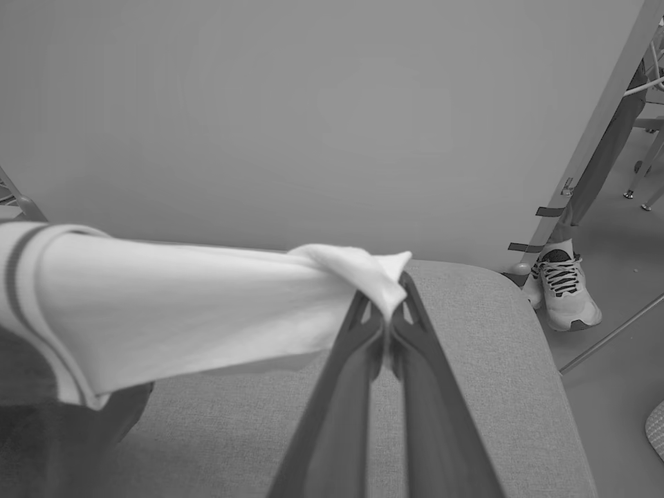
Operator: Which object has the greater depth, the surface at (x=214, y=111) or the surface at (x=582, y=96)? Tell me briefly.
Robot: Looks like the surface at (x=214, y=111).
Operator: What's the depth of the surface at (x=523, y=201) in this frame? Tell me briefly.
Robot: Looks like 22.3 inches.
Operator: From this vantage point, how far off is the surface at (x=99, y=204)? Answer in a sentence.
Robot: Its depth is about 33.0 inches.
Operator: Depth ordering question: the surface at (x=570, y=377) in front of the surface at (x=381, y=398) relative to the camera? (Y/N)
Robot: N
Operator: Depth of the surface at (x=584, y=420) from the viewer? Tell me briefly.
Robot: Somewhere near 26.5 inches.
